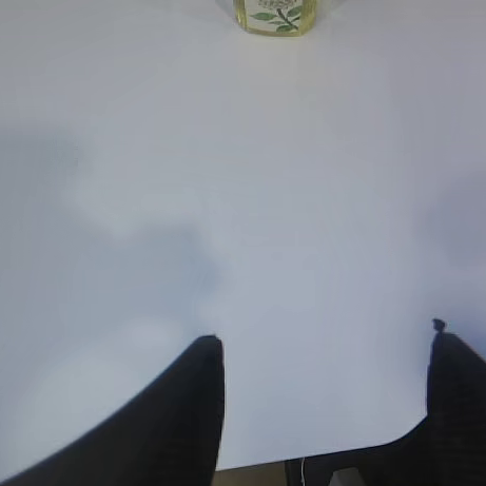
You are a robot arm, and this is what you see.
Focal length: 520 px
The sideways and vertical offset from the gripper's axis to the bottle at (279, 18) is 0.031 meters left and 0.084 meters up.
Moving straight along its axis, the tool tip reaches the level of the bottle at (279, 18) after 0.299 meters.
